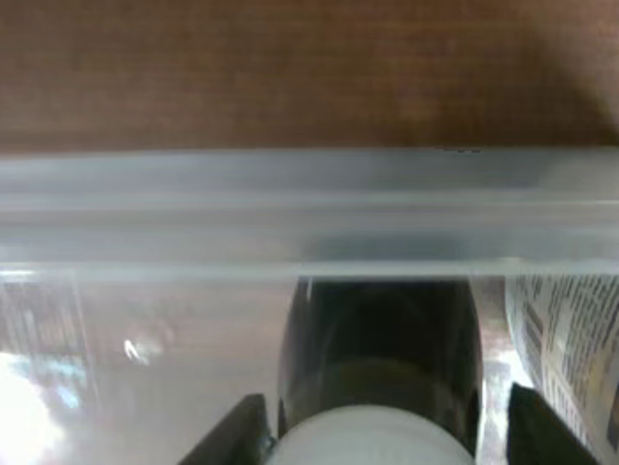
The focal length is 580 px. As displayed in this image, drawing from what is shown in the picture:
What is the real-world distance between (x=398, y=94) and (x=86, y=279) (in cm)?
10.7

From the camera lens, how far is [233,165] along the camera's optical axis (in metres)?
0.163

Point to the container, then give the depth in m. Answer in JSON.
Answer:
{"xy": [70, 217], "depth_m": 0.176}

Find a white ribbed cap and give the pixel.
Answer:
[376, 430]

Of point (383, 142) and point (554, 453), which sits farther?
point (383, 142)

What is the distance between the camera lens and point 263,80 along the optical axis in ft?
0.506

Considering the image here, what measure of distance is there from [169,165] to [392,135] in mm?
63

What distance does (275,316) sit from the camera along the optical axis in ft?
0.574

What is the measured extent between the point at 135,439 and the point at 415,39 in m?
0.153

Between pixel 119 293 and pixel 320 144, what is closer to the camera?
pixel 320 144

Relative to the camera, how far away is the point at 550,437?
7.3cm

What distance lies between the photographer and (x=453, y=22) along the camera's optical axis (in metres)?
0.143

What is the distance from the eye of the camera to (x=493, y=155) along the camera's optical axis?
5.97 inches

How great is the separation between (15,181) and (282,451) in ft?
0.446

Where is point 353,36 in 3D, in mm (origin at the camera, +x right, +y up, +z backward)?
(12, 51, -147)

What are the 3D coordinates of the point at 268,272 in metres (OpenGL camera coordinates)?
(-0.012, -0.012, -0.174)

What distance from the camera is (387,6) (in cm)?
14.4

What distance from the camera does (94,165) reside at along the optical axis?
168 mm
